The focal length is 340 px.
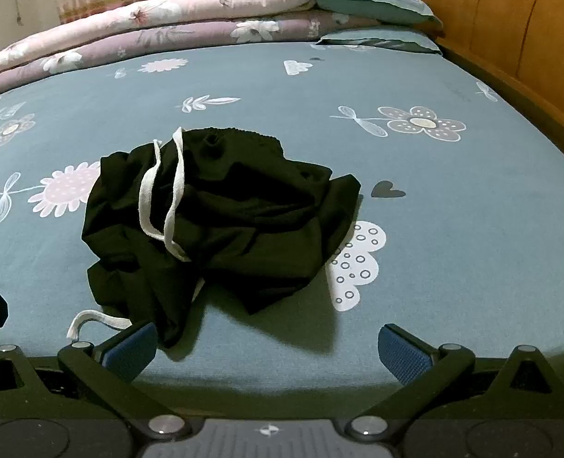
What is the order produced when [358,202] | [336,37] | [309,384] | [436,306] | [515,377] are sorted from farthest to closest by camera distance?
1. [336,37]
2. [358,202]
3. [436,306]
4. [309,384]
5. [515,377]

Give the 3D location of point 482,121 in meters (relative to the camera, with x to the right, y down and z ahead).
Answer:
(0.399, -0.217, 0.586)

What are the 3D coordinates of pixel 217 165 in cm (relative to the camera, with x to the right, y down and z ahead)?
(-5.5, -5.5, 29.3)

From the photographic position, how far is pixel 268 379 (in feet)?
0.785

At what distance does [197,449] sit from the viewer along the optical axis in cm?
4.9

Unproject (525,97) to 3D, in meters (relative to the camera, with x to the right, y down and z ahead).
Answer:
(0.552, -0.303, 0.604)

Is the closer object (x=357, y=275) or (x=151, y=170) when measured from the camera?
(x=151, y=170)

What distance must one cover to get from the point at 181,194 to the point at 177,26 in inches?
42.18

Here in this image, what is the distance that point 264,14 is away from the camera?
1.020m

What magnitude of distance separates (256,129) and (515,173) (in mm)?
414

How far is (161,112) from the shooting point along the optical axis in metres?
0.604

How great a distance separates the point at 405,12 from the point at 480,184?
2.831ft

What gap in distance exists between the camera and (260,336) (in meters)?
0.267

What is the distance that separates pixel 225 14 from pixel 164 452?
4.072ft

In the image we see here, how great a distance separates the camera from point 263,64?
0.816m

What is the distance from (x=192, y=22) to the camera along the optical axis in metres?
1.027

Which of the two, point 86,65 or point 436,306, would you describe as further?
point 86,65

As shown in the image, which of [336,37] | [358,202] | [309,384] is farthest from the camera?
[336,37]

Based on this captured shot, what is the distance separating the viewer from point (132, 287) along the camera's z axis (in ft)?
0.856

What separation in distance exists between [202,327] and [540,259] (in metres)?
0.370

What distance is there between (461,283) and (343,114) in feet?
1.226

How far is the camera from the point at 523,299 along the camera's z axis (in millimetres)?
283
